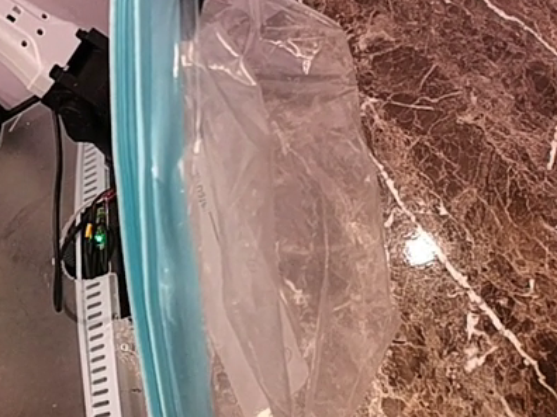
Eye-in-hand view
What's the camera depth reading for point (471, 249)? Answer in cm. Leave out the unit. 35.4
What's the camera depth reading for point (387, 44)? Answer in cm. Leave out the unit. 48.3
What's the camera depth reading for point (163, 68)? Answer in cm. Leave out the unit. 7.4
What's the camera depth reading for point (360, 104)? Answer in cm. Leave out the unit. 45.4
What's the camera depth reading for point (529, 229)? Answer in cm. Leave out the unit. 34.5
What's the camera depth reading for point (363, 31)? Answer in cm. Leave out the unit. 50.3
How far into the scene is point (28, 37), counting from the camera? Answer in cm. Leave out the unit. 35.7
